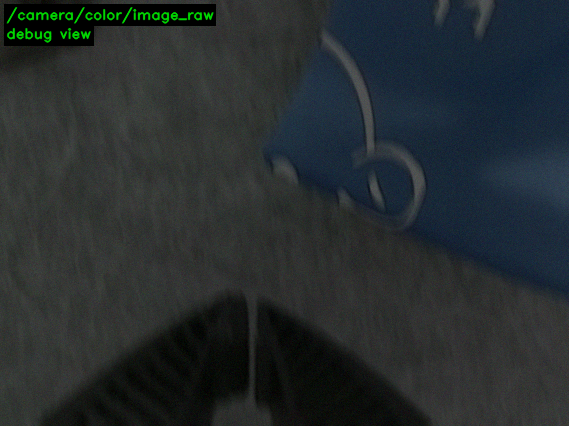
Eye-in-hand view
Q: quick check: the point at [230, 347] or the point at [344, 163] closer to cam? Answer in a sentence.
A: Between the point at [230, 347] and the point at [344, 163], the one more in the foreground is the point at [230, 347].
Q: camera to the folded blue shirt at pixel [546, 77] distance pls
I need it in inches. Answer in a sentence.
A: The camera depth at the folded blue shirt at pixel [546, 77] is 8 inches.
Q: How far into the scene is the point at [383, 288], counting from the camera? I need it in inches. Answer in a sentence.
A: The range from the camera to the point at [383, 288] is 11 inches.
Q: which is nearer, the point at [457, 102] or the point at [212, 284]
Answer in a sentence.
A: Of the point at [457, 102] and the point at [212, 284], nearest the camera position is the point at [457, 102].
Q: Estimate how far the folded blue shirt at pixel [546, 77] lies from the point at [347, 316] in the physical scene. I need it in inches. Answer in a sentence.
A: The distance from the point at [347, 316] to the folded blue shirt at pixel [546, 77] is 5 inches.
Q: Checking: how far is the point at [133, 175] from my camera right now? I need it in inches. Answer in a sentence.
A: Along the camera's viewing axis, the point at [133, 175] is 10 inches out.
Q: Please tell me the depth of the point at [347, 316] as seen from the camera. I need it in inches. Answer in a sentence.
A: From the lens, the point at [347, 316] is about 11 inches away.
